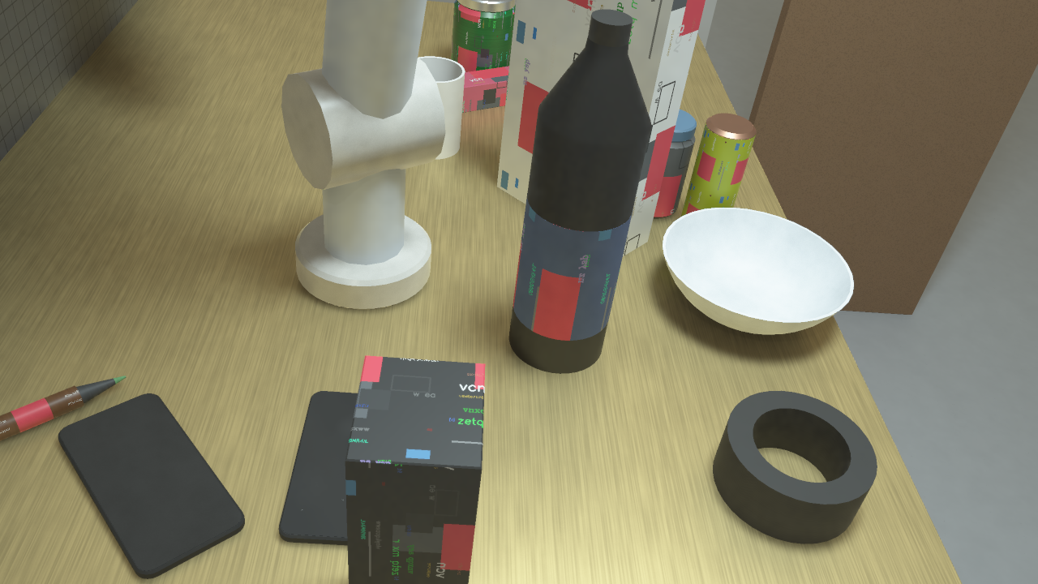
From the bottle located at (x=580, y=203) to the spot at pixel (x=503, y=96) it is 541 millimeters.
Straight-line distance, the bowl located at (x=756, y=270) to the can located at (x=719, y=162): 121 millimeters.
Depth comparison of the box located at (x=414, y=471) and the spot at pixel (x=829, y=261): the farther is the spot at pixel (x=829, y=261).
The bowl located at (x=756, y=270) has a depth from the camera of 929 millimeters.
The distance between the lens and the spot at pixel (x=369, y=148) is 727 millimeters.
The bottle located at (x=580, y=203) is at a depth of 671 millimeters.
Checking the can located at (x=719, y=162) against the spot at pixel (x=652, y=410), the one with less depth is the spot at pixel (x=652, y=410).
